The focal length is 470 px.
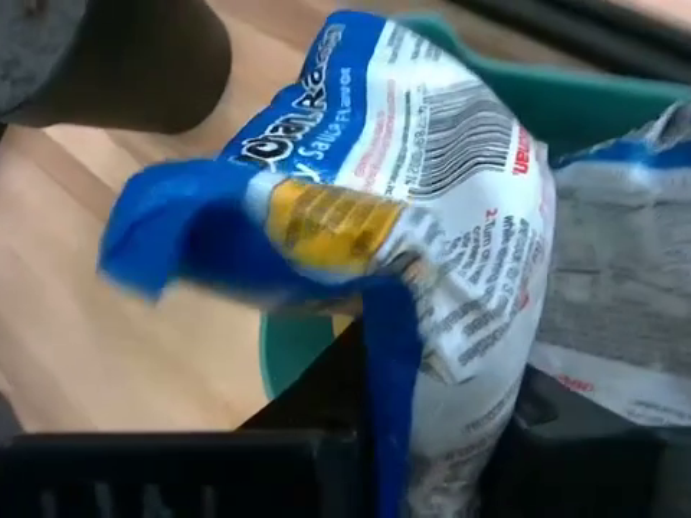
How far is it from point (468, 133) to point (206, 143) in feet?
0.70

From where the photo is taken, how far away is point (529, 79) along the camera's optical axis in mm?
147

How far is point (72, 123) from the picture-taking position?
0.21 m

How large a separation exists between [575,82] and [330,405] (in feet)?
0.42

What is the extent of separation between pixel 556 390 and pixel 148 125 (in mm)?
233

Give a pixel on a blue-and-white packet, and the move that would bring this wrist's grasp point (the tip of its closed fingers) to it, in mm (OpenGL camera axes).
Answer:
(389,229), offset (-11, 21, 51)

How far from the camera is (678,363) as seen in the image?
9.4cm

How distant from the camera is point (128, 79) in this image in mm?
198

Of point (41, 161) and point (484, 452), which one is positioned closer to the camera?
point (484, 452)

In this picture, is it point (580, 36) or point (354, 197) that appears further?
point (580, 36)

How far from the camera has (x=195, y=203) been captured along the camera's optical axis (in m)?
0.06

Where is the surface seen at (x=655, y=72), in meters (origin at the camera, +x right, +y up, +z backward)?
(0.117, 0.070, -0.169)

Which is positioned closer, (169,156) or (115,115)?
(115,115)

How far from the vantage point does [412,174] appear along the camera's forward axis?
0.243 ft

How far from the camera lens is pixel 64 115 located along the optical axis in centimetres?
19.6

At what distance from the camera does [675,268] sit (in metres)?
0.09

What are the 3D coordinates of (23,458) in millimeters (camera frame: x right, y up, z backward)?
(-23, -15, -36)

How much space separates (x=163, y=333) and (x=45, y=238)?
0.12 meters
